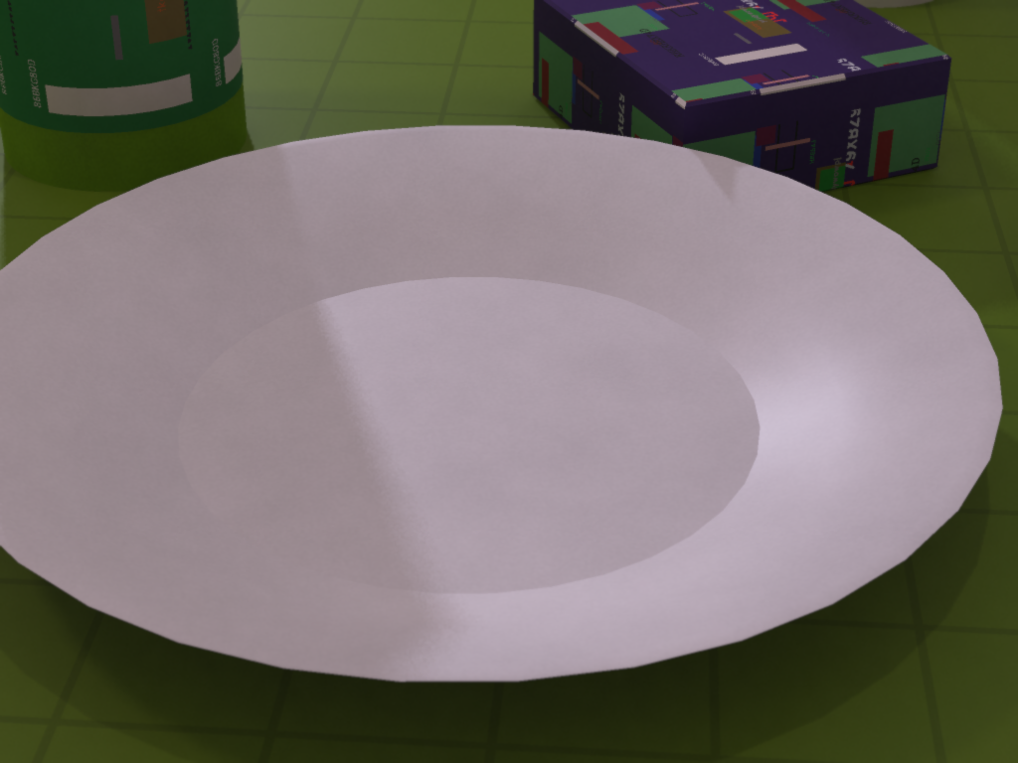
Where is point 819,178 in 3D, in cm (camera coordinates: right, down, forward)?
(7.3, -4.8, 43.4)

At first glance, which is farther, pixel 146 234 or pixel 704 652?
pixel 146 234

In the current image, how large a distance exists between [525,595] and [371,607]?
2.6cm

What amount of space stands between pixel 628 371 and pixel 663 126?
0.082m

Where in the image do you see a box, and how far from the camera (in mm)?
[749,82], 418 mm

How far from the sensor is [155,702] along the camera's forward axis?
0.285 m

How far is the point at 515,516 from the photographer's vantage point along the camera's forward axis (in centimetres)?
32.0

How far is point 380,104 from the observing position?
48.2 centimetres

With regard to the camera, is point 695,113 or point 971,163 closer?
point 695,113

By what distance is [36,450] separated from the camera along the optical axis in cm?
31.7

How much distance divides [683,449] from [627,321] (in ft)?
0.156

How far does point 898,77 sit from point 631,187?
74mm

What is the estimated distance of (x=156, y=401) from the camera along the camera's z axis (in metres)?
0.347

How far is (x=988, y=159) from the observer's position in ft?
1.487

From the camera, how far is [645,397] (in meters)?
0.352

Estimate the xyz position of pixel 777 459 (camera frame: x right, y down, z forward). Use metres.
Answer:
(0.048, 0.014, 0.331)

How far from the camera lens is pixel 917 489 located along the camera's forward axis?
0.302 metres

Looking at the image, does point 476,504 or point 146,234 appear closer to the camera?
point 476,504
